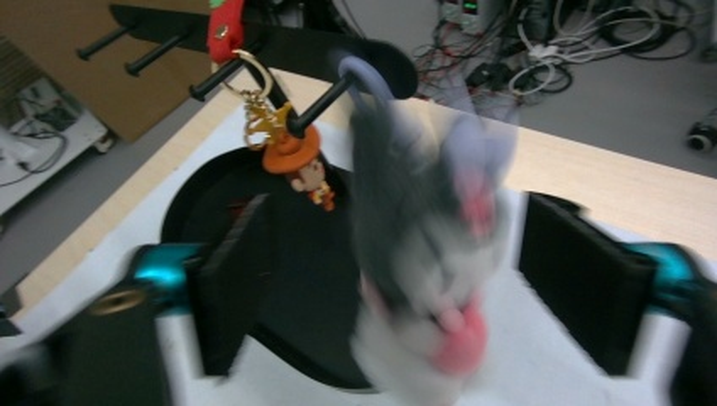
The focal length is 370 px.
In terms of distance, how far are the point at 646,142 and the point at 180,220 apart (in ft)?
3.820

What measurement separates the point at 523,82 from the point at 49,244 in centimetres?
187.4

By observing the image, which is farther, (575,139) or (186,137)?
(575,139)

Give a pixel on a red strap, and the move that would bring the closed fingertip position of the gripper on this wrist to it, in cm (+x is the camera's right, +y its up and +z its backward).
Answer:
(225, 26), offset (-7.1, 9.0, -6.0)

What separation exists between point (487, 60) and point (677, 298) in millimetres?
1432

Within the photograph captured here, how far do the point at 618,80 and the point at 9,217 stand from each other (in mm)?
2452

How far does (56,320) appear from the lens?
1.196 ft

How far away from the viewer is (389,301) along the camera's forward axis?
5.08 inches

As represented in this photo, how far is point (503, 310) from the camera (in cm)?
25.6

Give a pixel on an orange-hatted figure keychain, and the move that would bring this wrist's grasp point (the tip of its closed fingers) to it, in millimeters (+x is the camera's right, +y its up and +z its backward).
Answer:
(306,170), offset (-41, 27, -119)

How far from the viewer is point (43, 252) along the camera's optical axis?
4.705 ft

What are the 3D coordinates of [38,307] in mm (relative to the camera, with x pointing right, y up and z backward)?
(-335, -110, -382)

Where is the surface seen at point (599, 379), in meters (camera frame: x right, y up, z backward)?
(0.145, -0.107, -0.220)

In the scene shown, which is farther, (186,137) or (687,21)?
(687,21)

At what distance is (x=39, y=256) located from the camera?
1.426 meters

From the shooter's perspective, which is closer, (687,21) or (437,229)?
(437,229)

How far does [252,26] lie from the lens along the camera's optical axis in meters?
0.177

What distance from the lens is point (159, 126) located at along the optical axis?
170.1cm

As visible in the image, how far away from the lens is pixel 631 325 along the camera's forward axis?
0.223ft
